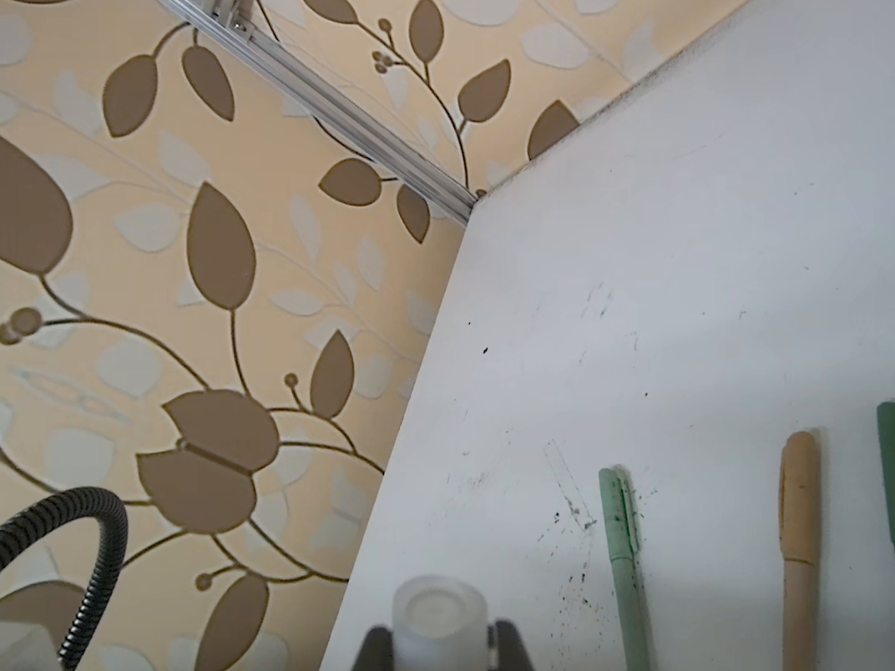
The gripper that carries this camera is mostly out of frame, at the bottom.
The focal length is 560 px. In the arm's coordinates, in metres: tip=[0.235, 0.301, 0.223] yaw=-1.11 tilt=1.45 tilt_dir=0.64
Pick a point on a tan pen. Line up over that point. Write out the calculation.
Tan pen: pixel (801, 453)
Where the gripper would land: (436, 661)
Offset right in the image ≈ 0.013 m
Offset up in the image ≈ 0.140 m
Image right, in the arm's axes = (cos(yaw), sin(yaw)) = (cos(-1.11), sin(-1.11)) = (0.445, -0.896)
Image up, in the arm's axes = (-sin(yaw), cos(yaw)) = (0.896, 0.445)
Move = offset right · image right + offset up · image up = 0.013 · (0.445, -0.896) + 0.140 · (0.896, 0.445) = (0.131, 0.051) m
Target = tip + move = (0.235, 0.301) + (0.131, 0.051) = (0.366, 0.352) m
Distance to move = √(0.131² + 0.051²) = 0.141 m
Already lined up (within 0.02 m)? 0.141 ≥ 0.02, so no
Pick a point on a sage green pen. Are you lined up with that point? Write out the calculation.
Sage green pen: pixel (612, 485)
Where the gripper would land: (436, 661)
Offset right in the image ≈ -0.090 m (measured in the arm's xy plane; from this camera angle, the point appears right of the landing spot)
Offset up in the image ≈ 0.184 m
Image right, in the arm's axes = (cos(yaw), sin(yaw)) = (cos(-1.11), sin(-1.11)) = (0.445, -0.896)
Image up, in the arm's axes = (-sin(yaw), cos(yaw)) = (0.896, 0.445)
Move = offset right · image right + offset up · image up = -0.090 · (0.445, -0.896) + 0.184 · (0.896, 0.445) = (0.125, 0.163) m
Target = tip + move = (0.235, 0.301) + (0.125, 0.163) = (0.360, 0.464) m
Distance to move = √(0.125² + 0.163²) = 0.205 m
Lined up (within 0.02 m)? 0.205 ≥ 0.02, so no
